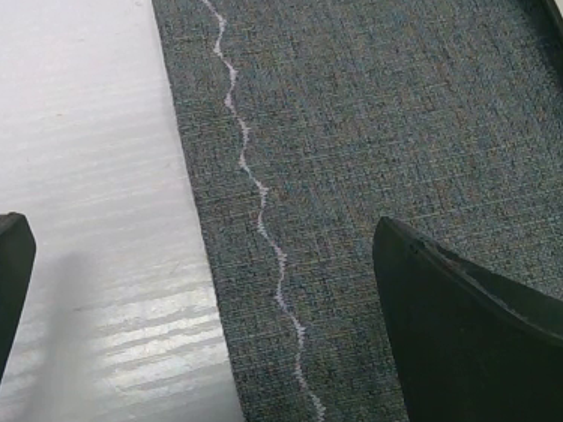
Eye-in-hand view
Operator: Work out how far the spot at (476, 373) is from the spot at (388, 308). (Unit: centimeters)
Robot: About 5.0 centimetres
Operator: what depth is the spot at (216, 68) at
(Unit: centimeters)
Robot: About 19.8 centimetres
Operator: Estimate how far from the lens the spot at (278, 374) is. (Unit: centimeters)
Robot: About 17.3 centimetres
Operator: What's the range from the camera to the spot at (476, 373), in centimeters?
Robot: About 9.6 centimetres
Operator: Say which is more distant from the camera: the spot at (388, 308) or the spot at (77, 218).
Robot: The spot at (77, 218)
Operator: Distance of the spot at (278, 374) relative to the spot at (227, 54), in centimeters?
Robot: About 10.6 centimetres
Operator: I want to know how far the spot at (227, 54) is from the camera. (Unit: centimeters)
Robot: About 20.0 centimetres
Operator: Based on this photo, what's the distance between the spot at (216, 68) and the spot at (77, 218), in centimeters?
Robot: About 6.9 centimetres
